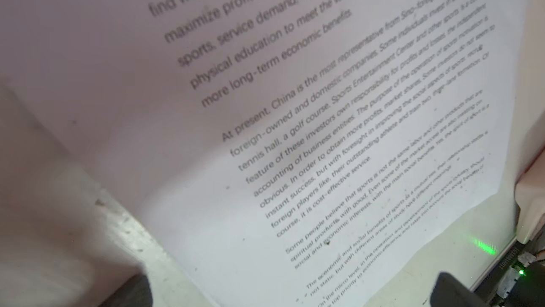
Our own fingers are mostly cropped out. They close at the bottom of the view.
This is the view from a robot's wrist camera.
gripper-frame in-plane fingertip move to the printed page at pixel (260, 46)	Left: 0.7 cm, up: 7.1 cm.
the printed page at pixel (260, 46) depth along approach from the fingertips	2.8 cm.
